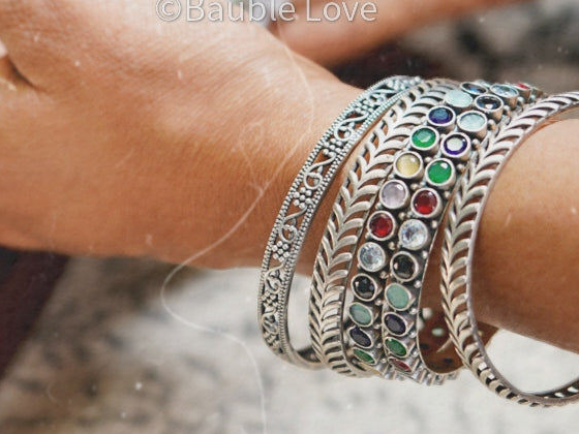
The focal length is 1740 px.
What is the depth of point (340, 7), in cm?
47.0
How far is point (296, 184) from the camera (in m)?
0.429
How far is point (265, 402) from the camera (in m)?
0.513
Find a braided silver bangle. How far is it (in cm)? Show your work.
Position in the image: (467, 241)
Opposite edges: (490, 388), (534, 103)
Apparent span = sqrt((534 - 490)^2 + (388 - 103)^2) = 288 px
Physical span: about 6.8 cm
Depth = focal length * physical span / apparent span = 1740 * 6.8 / 288 = 41.1 cm
